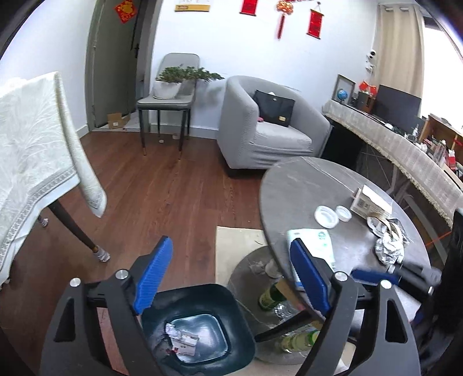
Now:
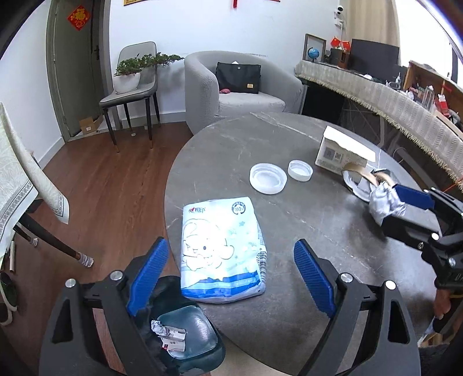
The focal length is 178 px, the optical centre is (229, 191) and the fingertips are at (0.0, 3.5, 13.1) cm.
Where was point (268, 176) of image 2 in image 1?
[325, 215]
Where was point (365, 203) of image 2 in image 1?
[378, 238]
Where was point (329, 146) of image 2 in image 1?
[362, 198]
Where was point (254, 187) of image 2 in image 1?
[317, 221]
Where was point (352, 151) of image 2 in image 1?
[377, 206]
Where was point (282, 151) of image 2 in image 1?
[329, 196]
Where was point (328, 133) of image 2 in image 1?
[365, 192]
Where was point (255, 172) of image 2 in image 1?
[317, 211]
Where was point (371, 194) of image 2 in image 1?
[383, 233]
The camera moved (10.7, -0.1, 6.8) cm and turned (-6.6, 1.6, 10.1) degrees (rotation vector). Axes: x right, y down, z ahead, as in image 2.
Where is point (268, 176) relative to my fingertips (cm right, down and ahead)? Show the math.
In image 1: (325, 215)
Lens distortion: too large to triangulate
Depth ≈ 19.2 cm
Right of the camera = (x - centre x) × depth / focal length = (268 - 229) × 19.2 / 178 = 4.2 cm
Down from the camera = (y - centre y) × depth / focal length = (176 - 191) × 19.2 / 178 = -1.6 cm
From the fingertips = (right, down, depth) - fingertips = (4.2, -1.6, 19.2) - (0.0, 3.5, 13.1) = (4.2, -5.1, 6.1) cm
Between the fingers? no
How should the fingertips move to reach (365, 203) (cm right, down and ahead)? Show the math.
In image 1: (378, 238)
Lens distortion: too large to triangulate
Depth ≈ 17.9 cm
Right of the camera ≈ 17.4 cm
Down from the camera ≈ 1.5 cm
From the fingertips = (right, down, depth) - fingertips = (17.4, 1.5, 17.9) - (0.0, 3.5, 13.1) = (17.4, -2.0, 4.8) cm
Between the fingers? no
